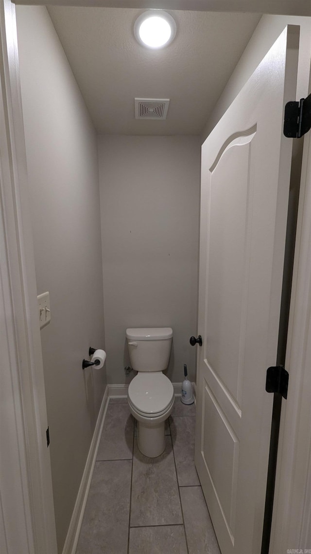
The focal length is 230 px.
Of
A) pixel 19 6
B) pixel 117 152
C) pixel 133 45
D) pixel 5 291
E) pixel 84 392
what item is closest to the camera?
pixel 5 291

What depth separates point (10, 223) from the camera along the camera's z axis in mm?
516

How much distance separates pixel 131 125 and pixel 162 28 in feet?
2.63

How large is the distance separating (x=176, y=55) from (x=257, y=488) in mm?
1827

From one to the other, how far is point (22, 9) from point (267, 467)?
162 cm

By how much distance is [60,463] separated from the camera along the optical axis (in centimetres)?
96

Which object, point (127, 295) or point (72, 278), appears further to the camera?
point (127, 295)

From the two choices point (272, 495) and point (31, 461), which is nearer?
point (31, 461)

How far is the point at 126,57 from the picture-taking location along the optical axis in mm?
1121

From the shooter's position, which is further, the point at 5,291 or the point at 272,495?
the point at 272,495

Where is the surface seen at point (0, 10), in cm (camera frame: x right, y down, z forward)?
(-32, -54, 46)

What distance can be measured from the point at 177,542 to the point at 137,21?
7.78 ft

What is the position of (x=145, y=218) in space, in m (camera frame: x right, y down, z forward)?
(-0.09, -0.51, 1.99)

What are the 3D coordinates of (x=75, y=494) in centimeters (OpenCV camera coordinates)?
(-41, 111, 115)

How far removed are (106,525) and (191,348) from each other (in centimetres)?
131

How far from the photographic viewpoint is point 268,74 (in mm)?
648

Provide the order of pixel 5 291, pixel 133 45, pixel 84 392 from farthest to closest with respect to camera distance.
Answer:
pixel 84 392, pixel 133 45, pixel 5 291

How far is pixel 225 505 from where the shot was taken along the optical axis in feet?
3.25

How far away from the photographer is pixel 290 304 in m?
0.64

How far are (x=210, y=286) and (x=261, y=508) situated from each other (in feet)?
2.73

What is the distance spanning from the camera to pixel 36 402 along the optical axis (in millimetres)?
599

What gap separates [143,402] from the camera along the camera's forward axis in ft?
4.94

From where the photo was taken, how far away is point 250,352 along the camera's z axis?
762mm
